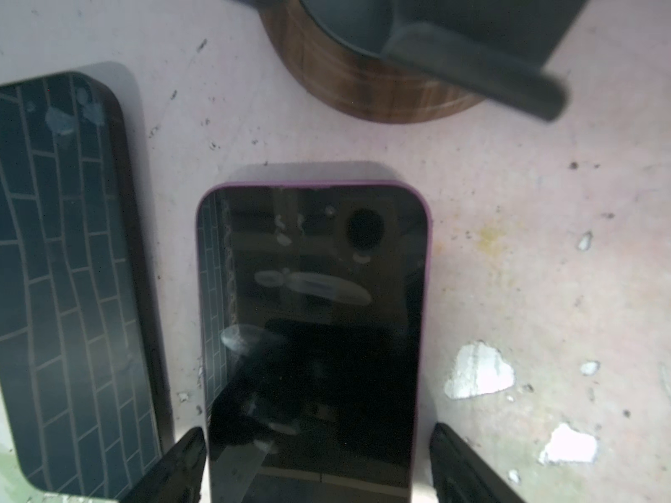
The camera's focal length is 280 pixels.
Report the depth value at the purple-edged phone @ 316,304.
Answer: ~3.4 inches
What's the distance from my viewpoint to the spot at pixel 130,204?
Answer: ~3.7 inches
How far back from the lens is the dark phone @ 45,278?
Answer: ~3.8 inches
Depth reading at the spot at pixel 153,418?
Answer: ~3.8 inches
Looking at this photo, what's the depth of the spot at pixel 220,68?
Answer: ~3.7 inches
